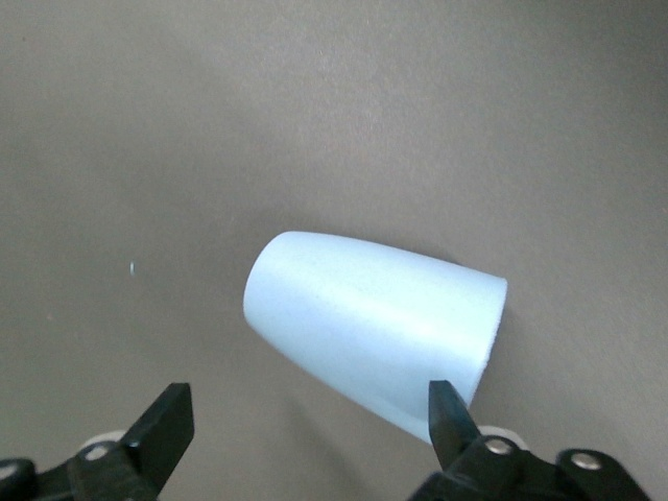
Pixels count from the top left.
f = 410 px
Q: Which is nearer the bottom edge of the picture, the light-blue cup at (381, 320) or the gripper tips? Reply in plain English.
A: The gripper tips are nearer the bottom of the picture than the light-blue cup at (381, 320).
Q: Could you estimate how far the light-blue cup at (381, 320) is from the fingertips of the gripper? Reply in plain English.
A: Straight-line range from the fingertips to the light-blue cup at (381, 320): 4.5 centimetres.
